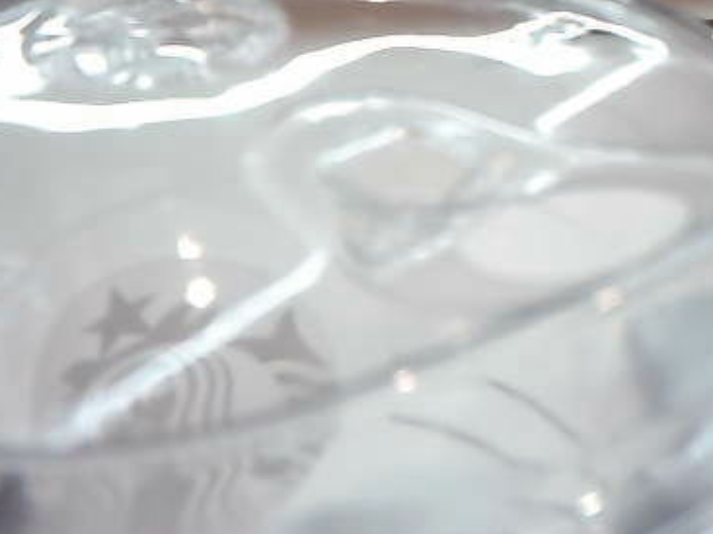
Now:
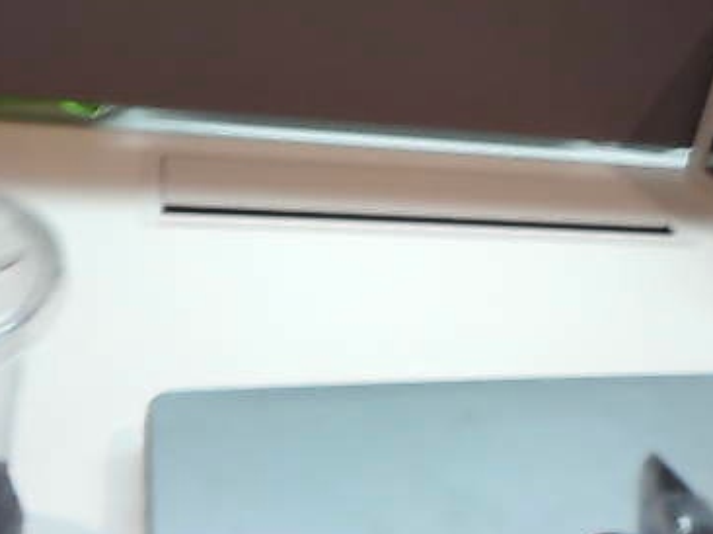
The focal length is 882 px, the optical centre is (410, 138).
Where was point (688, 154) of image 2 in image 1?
out of view
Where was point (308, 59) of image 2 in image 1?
out of view
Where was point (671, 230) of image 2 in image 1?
out of view
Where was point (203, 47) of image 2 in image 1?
out of view
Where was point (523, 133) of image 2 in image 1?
out of view
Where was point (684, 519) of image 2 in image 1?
on the gripper
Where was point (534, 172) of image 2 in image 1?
out of view
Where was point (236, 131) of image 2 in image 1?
out of view
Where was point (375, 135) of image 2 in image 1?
out of view
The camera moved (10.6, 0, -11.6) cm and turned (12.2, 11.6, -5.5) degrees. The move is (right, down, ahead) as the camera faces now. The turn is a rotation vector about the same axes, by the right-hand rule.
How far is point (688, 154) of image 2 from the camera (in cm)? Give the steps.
In image 1: out of view, so can't triangulate
Depth ~ 78.4 cm
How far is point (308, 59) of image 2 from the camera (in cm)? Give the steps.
In image 1: out of view, so can't triangulate
Depth ~ 67.4 cm
